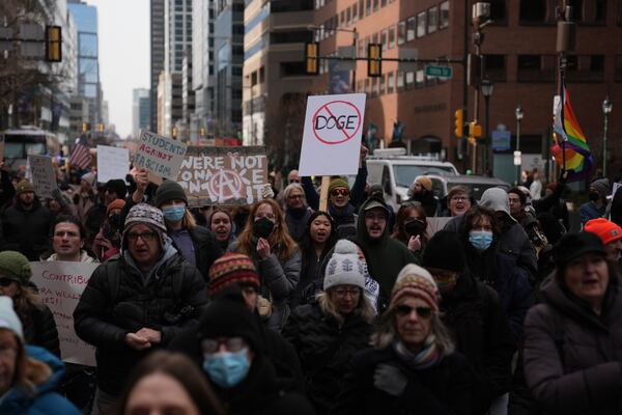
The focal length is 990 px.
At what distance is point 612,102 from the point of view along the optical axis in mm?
54500

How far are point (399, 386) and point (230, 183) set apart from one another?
7153 millimetres

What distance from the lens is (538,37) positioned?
54125 millimetres

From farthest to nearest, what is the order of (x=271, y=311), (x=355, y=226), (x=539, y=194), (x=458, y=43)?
(x=458, y=43), (x=539, y=194), (x=355, y=226), (x=271, y=311)

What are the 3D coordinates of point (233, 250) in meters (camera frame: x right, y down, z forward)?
(-0.58, 0.32, 7.40)

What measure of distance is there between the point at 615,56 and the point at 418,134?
1262cm

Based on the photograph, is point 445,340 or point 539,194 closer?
point 445,340

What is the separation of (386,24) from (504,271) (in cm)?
6256

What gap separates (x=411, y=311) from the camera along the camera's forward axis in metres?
4.45

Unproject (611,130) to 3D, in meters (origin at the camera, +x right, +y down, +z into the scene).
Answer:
(16.21, -4.17, 53.22)

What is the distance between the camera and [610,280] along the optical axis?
4445 millimetres

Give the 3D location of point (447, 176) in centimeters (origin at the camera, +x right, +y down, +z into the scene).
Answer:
(265, -59, 1914)

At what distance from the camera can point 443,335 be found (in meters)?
4.46

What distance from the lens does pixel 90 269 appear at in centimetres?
757

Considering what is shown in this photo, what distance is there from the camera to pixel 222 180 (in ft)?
36.9

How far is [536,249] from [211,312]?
609cm

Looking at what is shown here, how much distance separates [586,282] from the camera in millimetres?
4297

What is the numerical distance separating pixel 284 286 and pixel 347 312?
5.06 feet

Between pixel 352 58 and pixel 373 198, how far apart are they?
24.5m

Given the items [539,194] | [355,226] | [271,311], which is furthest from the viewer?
[539,194]

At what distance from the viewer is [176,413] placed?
307cm

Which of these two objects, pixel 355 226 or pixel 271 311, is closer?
pixel 271 311
